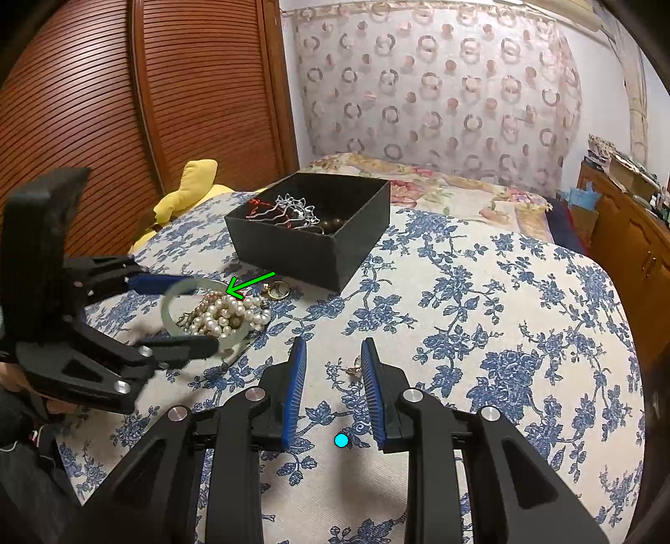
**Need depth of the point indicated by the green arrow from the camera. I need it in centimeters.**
It's roughly 20.7 centimeters from the lens.

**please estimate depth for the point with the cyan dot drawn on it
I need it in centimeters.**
Roughly 13.0 centimeters.

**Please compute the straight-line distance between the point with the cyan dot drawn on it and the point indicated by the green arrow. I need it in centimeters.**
Just about 14.9 centimeters.

